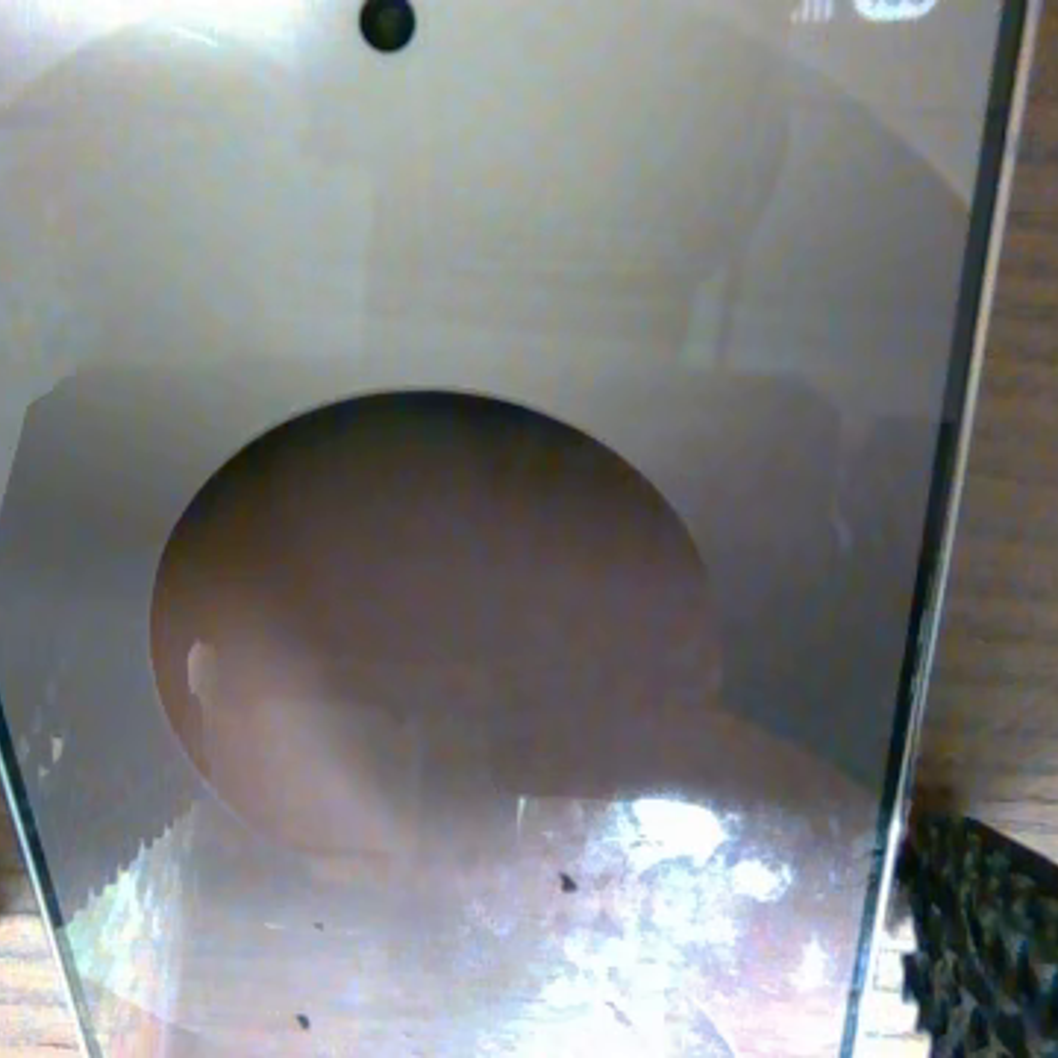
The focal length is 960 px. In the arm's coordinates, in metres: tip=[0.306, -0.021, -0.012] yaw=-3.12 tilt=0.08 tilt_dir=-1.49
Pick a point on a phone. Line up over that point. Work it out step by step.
Phone: at (424, 312)
Spot straight below the gripper: (451, 868)
Gap right in the picture ≈ -0.002 m
Gap up in the picture ≈ 0.056 m
Picture right, in the arm's axes = (cos(yaw), sin(yaw)) = (cos(-3.12), sin(-3.12)) = (-1.000, -0.022)
Picture up, in the arm's axes = (-sin(yaw), cos(yaw)) = (0.022, -1.000)
Move = gap right × picture right + gap up × picture up = -0.002 × (-1.000, -0.022) + 0.056 × (0.022, -1.000) = (0.003, -0.056) m
New position = tip + move = (0.306, -0.021) + (0.003, -0.056) = (0.309, -0.077) m
Length of the move = √(0.003² + (-0.056)²) = 0.056 m
Already lined up (within 0.02 m)? 0.056 ≥ 0.02, so no
